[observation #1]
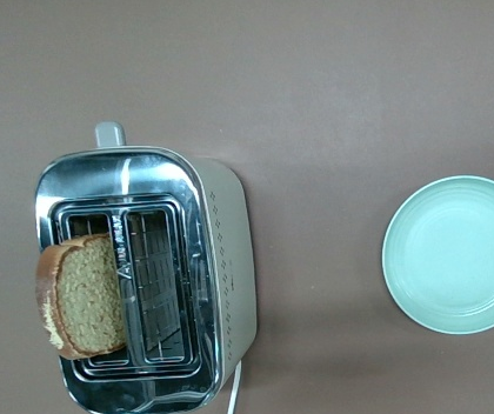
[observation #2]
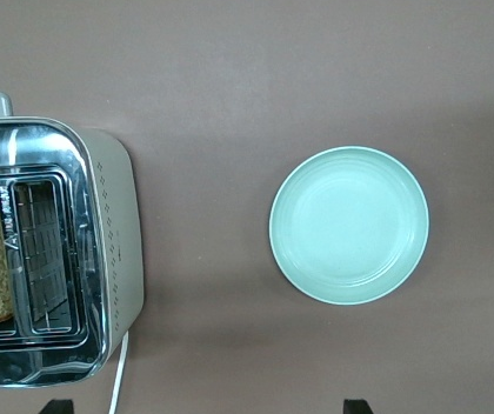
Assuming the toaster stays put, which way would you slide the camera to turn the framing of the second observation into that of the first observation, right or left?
left
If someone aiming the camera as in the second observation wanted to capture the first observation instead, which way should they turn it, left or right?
left
